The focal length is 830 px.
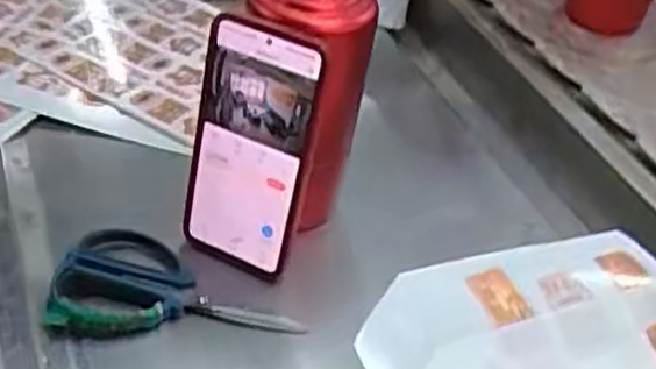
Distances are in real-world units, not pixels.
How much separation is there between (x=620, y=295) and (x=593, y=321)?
36 mm

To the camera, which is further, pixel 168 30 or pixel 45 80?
pixel 168 30

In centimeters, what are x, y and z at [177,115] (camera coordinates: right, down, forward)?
(-13.0, -5.9, 71.1)

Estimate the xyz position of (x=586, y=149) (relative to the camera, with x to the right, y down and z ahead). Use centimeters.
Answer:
(22.2, -2.9, 74.1)

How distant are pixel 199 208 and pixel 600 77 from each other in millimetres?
417

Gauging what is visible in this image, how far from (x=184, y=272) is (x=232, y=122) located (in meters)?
0.105

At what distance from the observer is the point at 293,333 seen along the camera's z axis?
0.533 meters

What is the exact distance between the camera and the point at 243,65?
522 millimetres

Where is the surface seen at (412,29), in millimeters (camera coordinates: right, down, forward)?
(92, -170, 947)

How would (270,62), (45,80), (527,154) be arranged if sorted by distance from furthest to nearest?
(527,154) > (45,80) > (270,62)

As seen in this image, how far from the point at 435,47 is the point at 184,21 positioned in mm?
287

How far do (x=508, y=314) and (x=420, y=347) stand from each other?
0.067 meters

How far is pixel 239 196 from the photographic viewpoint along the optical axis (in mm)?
554

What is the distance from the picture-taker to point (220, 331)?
1.741 ft

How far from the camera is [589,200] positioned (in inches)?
29.64

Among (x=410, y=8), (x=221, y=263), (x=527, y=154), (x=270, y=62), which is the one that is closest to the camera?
(x=270, y=62)

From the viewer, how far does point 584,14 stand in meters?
0.892

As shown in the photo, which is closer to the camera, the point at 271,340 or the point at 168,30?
the point at 271,340

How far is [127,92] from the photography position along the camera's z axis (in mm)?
722

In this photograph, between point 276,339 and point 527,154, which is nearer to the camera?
point 276,339

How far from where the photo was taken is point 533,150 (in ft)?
2.587

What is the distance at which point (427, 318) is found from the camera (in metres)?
0.521

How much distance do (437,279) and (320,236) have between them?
0.106 m
